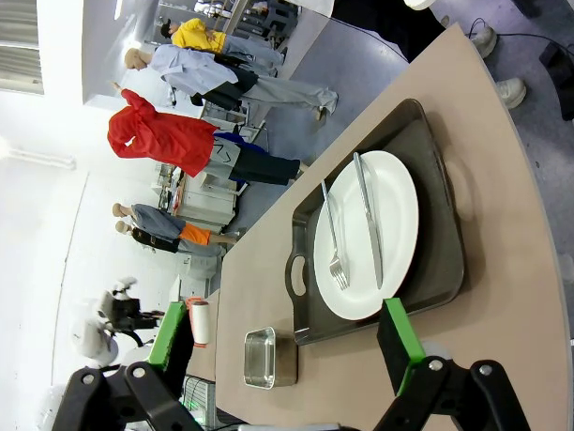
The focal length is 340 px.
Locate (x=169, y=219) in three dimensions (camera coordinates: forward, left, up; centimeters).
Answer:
(419.7, 151.0, -4.6)

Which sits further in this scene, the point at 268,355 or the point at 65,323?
the point at 65,323

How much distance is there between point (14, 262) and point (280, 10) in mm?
5025

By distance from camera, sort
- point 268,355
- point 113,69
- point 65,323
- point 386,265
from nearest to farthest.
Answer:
1. point 386,265
2. point 268,355
3. point 65,323
4. point 113,69

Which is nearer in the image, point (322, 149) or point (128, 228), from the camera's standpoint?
point (322, 149)

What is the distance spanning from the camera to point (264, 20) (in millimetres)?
3910

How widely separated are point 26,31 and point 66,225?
2917mm

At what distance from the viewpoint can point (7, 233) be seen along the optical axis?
381.3 cm

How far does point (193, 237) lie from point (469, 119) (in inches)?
165.48

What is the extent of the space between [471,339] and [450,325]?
34mm

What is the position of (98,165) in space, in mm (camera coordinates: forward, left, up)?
(5014, 3132, 828)

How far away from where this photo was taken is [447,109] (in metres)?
0.41

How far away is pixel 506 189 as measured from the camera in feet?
1.01

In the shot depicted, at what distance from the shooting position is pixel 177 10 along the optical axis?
491.5 centimetres

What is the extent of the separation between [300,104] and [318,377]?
2.49 meters

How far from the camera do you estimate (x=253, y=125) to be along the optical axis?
16.600 feet

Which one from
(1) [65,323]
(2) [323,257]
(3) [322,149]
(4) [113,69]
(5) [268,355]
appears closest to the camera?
(2) [323,257]

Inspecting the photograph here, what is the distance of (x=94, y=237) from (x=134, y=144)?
10.232 ft

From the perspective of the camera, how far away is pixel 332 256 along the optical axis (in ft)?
1.87

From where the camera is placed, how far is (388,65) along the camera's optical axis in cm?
199.6

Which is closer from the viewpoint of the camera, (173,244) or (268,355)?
(268,355)

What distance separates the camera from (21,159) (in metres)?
4.24

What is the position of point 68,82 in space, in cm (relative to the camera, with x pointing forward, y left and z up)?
(335.4, 267.8, 163.7)
